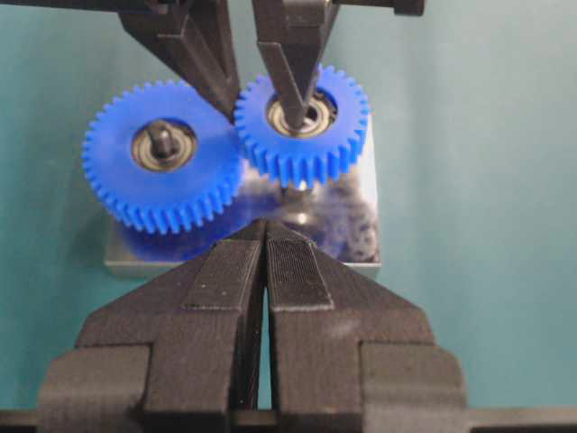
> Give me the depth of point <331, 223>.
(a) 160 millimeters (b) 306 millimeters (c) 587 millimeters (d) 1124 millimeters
b
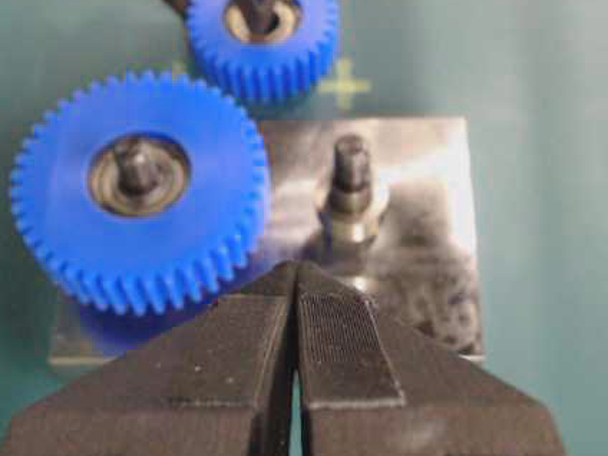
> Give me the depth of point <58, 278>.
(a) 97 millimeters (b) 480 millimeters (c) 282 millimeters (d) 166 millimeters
c
